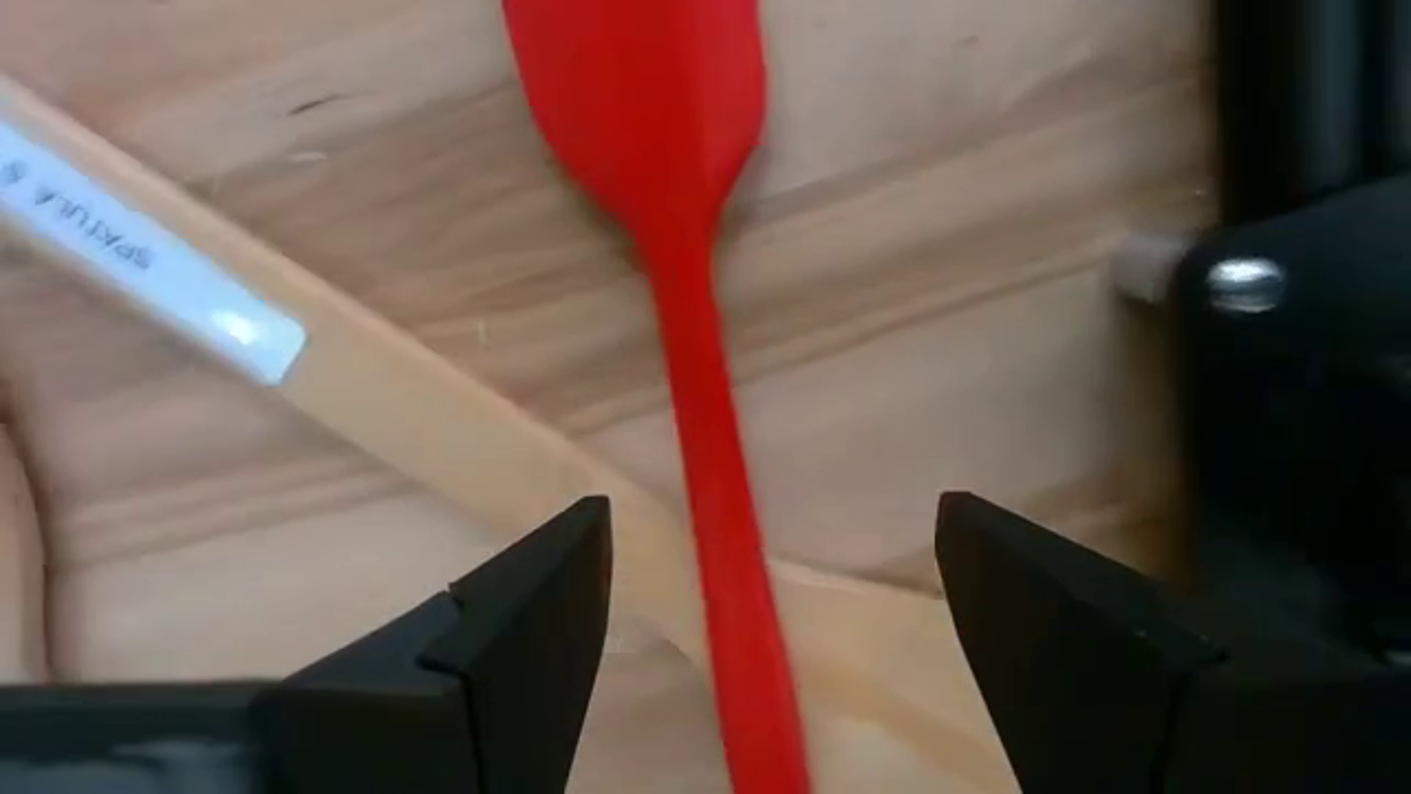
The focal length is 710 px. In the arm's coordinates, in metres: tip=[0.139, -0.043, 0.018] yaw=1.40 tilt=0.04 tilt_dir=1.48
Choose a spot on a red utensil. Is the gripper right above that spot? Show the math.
Red utensil: pixel (671, 263)
Spot straight below the gripper: (762, 437)
Gap right in the image ≈ -0.017 m
Gap up in the image ≈ 0.036 m
Image right, in the arm's axes = (cos(yaw), sin(yaw)) = (cos(1.40), sin(1.40)) = (0.170, 0.985)
Image up, in the arm's axes = (-sin(yaw), cos(yaw)) = (-0.985, 0.170)
Move = gap right × image right + gap up × image up = -0.017 × (0.170, 0.985) + 0.036 × (-0.985, 0.170) = (-0.038, -0.011) m
New position = tip + move = (0.139, -0.043) + (-0.038, -0.011) = (0.101, -0.054) m
Distance to move = √((-0.038)² + (-0.011)²) = 0.040 m
Lined up (within 0.02 m)? 0.040 ≥ 0.02, so no
